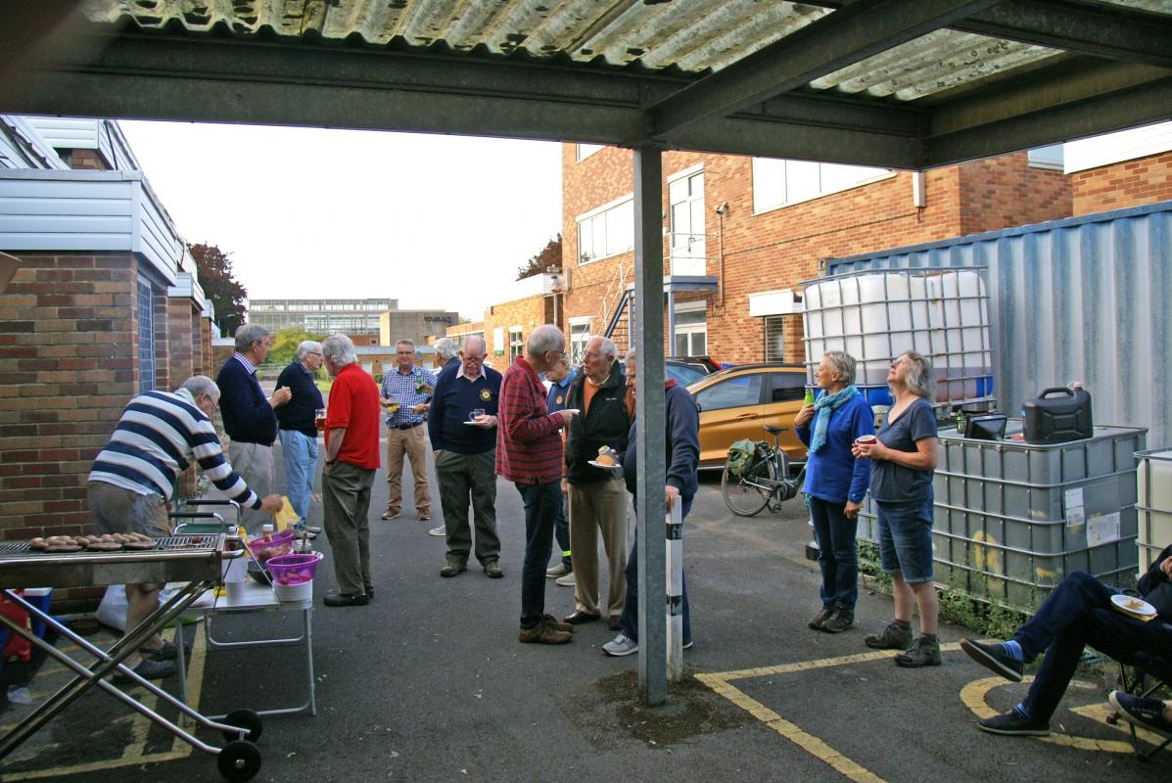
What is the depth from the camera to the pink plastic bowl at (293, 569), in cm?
461.3
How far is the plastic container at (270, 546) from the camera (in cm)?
501.6
